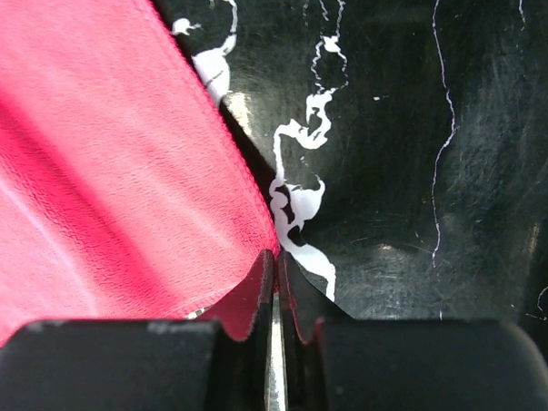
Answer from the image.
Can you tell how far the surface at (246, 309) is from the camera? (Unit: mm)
roughly 85 mm
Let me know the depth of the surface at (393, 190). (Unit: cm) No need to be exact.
roughly 14 cm
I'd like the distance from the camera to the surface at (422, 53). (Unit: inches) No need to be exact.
roughly 5 in
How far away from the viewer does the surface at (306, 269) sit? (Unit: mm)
roughly 160 mm
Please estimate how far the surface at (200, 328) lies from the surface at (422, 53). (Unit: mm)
roughly 117 mm
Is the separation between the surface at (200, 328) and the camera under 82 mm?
yes
